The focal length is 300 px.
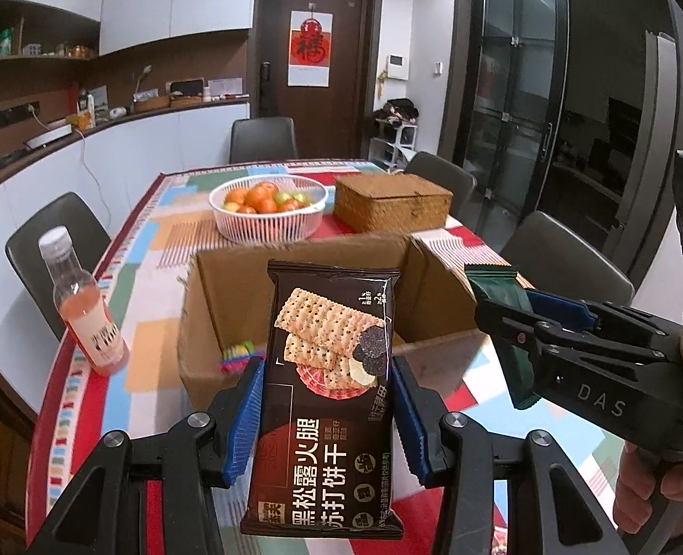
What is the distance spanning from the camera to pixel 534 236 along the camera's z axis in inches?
25.70

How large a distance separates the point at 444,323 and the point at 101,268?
2.053ft

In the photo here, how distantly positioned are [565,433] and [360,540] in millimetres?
294

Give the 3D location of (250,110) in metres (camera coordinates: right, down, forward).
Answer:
(-0.608, -1.158, 1.770)

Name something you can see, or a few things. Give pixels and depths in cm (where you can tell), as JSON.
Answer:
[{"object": "lidded wicker box", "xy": [391, 201], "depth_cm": 60.2}, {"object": "open cardboard box", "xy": [233, 306], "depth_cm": 31.0}, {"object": "dark brown cracker packet", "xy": [330, 394], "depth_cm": 10.8}, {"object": "green packet", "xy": [506, 297]}, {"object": "white fruit basket", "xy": [268, 206], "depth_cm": 55.6}]

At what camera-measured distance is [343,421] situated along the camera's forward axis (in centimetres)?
10.2

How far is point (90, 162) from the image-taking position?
1055mm

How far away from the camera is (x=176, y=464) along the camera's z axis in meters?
0.055

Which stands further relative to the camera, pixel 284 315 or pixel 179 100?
pixel 179 100

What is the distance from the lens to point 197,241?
0.577 metres

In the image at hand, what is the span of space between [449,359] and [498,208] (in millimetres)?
1750

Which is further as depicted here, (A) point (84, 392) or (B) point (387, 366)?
(A) point (84, 392)

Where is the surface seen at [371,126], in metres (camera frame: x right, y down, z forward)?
(0.255, -1.241, 2.240)

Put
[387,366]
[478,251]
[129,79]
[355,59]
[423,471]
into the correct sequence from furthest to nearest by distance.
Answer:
1. [355,59]
2. [129,79]
3. [478,251]
4. [387,366]
5. [423,471]

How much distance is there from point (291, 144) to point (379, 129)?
0.960 m

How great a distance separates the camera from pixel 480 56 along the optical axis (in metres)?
1.387

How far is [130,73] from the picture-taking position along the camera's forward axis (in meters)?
1.351

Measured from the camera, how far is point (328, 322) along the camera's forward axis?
0.123m
